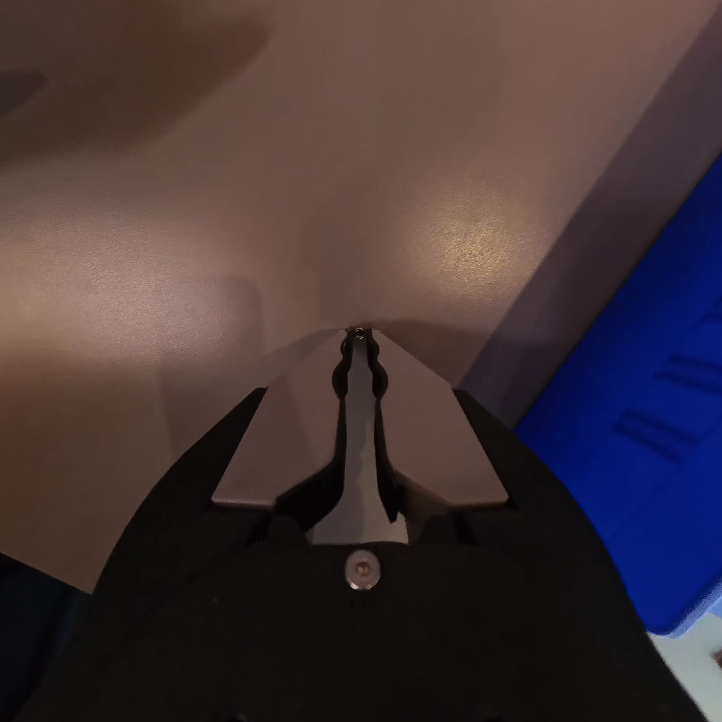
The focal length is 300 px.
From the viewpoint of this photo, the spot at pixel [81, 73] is 0.124 m away.
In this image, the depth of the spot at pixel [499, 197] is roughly 0.141 m.
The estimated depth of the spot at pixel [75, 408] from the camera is 0.160 m.
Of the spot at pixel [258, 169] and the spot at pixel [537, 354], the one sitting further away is the spot at pixel [537, 354].
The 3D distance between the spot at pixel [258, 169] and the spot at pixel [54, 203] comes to 0.093 m.
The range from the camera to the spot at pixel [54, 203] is 0.136 m.
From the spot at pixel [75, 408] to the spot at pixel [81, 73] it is 0.152 m.
